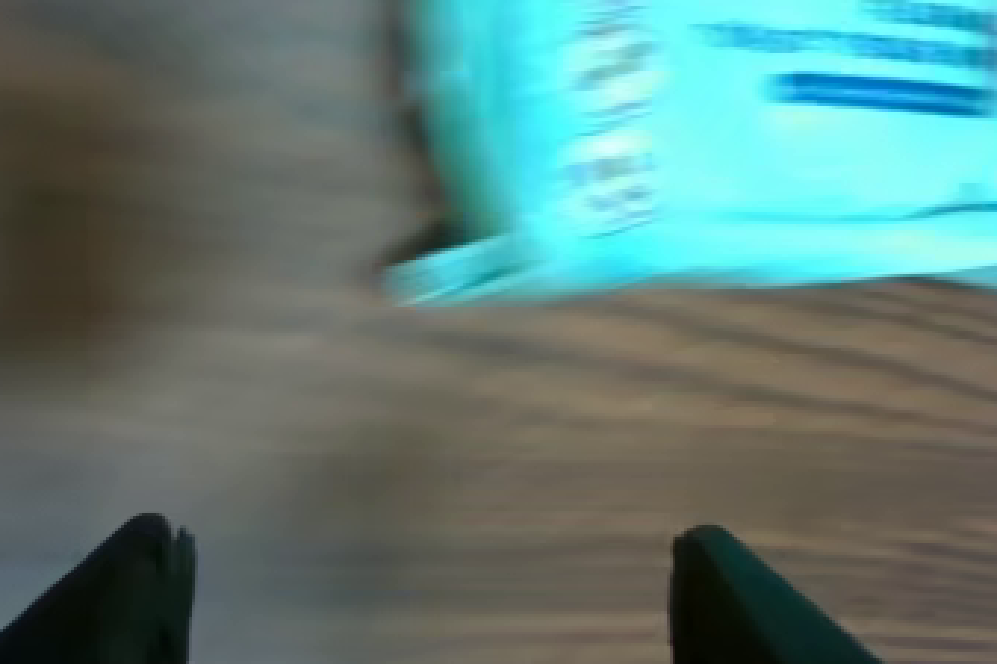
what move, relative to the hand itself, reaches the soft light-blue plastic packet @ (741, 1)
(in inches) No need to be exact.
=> right by 2 / up by 2 / forward by 3
